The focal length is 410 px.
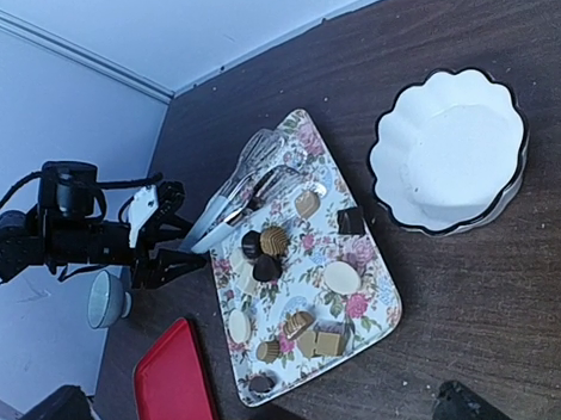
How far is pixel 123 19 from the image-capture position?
2.127 feet

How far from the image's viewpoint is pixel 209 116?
2.288 ft

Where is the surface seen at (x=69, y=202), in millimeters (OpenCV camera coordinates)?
(-240, -8, 419)

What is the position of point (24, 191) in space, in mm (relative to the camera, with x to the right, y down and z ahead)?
(-507, -34, 692)

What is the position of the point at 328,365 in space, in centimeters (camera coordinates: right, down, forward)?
(4.6, 14.4, 35.5)

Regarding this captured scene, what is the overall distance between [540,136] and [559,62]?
2.80 inches

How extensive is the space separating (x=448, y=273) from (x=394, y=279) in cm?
5.1

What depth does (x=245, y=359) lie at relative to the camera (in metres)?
0.435

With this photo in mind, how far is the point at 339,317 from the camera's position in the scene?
1.201 feet

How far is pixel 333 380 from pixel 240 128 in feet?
1.292

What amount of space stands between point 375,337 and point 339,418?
83 mm

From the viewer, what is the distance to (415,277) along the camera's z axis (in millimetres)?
325

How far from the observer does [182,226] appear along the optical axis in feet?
1.802

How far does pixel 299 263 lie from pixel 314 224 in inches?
1.70

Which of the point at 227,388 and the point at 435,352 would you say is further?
the point at 227,388

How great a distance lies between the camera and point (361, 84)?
1.445 ft

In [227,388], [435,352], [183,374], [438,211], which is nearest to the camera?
[435,352]

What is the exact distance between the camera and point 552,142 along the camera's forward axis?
26.4 centimetres

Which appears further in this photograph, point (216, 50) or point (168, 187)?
point (216, 50)

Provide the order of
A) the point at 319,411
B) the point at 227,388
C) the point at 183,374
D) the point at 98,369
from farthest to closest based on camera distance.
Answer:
the point at 98,369 > the point at 183,374 > the point at 227,388 > the point at 319,411

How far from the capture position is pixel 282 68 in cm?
57.0

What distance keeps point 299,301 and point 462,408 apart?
332 mm
